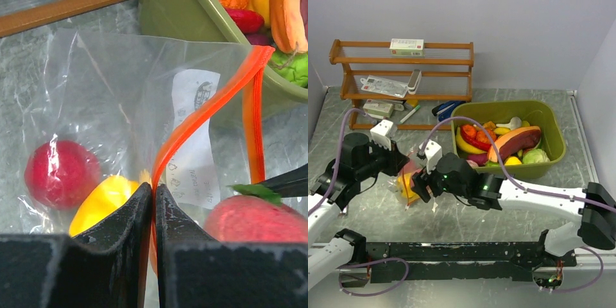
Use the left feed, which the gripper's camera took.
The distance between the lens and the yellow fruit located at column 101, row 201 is 275 millimeters.
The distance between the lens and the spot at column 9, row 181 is 319 millimeters.
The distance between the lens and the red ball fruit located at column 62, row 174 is 281 millimeters.
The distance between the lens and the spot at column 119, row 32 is 398 millimeters.
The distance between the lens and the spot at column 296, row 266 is 32 millimeters.
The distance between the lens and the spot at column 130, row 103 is 376 millimeters.
